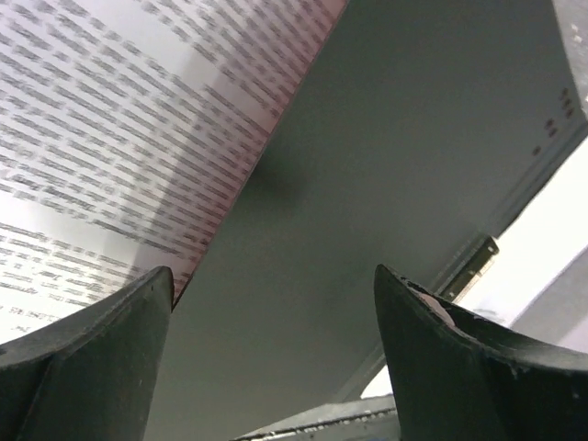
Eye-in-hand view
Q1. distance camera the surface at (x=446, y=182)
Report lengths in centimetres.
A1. 23.6 centimetres.

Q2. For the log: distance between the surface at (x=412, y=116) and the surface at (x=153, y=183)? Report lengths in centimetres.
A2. 12.2 centimetres.

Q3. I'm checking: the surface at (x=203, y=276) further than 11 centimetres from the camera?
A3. Yep.

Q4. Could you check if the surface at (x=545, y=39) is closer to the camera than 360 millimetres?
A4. Yep.

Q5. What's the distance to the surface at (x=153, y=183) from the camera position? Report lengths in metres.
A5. 0.145 metres.

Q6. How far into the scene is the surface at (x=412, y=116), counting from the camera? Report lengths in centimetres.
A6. 18.9 centimetres.

